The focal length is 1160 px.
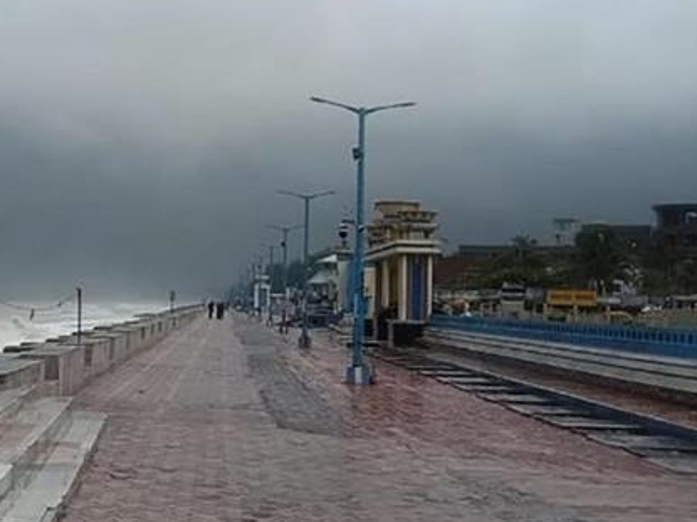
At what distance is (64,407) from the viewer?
13208 mm

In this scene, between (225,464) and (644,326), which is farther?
(644,326)

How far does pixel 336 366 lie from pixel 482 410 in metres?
11.4

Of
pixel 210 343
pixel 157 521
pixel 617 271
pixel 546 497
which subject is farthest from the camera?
pixel 617 271

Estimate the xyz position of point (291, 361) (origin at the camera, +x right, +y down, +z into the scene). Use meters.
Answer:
(-1.53, 2.68, 31.12)

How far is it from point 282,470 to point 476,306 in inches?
2453

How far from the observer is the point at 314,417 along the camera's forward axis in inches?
631

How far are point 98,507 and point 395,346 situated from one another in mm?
32521

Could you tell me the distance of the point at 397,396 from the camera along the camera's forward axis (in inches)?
783

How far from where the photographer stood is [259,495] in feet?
30.2

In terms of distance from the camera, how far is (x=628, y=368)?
2176cm

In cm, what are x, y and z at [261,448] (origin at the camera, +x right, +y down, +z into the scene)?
(-91, 196, 1216)

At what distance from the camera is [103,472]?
9884mm

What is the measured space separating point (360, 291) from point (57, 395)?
10005mm

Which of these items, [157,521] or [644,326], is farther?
[644,326]

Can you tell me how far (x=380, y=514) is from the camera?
28.5ft

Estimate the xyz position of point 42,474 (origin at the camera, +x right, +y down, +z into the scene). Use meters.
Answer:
(-2.34, 1.64, 8.82)

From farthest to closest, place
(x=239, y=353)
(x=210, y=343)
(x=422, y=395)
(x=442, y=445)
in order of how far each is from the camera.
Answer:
(x=210, y=343) > (x=239, y=353) > (x=422, y=395) > (x=442, y=445)

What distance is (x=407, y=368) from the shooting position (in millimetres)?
28498

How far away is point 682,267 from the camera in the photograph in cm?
5567

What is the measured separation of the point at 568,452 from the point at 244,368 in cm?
1476

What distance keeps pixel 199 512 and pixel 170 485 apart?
3.79ft

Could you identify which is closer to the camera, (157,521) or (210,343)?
(157,521)
